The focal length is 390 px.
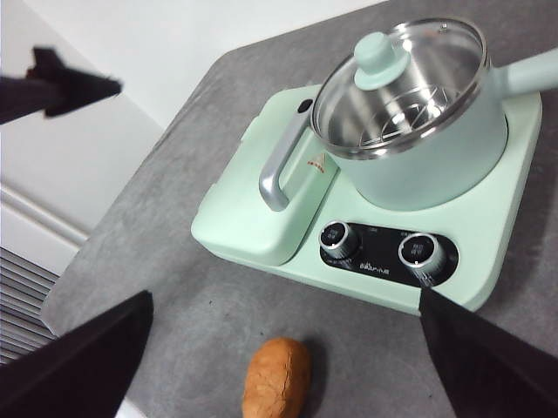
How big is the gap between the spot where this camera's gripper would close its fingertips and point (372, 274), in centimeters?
24.3

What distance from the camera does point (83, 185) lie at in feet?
4.846

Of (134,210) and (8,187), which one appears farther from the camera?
(8,187)

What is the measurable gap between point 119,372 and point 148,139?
1.687 m

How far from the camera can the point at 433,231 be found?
343mm

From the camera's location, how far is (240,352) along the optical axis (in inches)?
18.05

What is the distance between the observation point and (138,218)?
803 mm

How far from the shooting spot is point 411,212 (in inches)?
14.46

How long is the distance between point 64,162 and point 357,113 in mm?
1370

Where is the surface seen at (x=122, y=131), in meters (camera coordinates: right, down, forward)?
(-0.655, -0.305, 1.582)

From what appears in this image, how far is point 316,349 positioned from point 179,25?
3.194ft

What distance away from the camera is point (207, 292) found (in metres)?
0.552

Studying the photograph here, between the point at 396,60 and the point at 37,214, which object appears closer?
the point at 396,60

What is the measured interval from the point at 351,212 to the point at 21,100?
0.991 feet

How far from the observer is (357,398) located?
0.355 m

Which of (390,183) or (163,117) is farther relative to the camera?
(163,117)

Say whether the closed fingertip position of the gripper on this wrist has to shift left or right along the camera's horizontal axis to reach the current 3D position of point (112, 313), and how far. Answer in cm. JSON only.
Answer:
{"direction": "left", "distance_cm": 4.7}

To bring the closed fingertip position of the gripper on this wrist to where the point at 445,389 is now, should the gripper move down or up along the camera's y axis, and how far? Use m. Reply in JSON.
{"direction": "down", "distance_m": 0.020}

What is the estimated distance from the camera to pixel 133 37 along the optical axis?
3.936ft

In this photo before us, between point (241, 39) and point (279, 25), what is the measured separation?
13.9 centimetres

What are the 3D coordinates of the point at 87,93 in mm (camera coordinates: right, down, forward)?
(-166, -96, 332)

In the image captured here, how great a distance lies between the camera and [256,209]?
17.59 inches

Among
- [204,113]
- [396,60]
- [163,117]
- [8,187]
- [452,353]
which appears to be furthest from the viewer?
[163,117]

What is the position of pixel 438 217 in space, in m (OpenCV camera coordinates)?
(0.135, 0.008, 0.348)

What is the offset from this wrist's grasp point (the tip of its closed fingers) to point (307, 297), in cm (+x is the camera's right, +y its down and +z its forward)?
(2.3, 7.3, 32.7)

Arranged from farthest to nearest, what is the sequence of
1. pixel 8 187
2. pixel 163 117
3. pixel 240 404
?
pixel 163 117, pixel 8 187, pixel 240 404

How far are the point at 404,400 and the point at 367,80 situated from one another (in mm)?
271
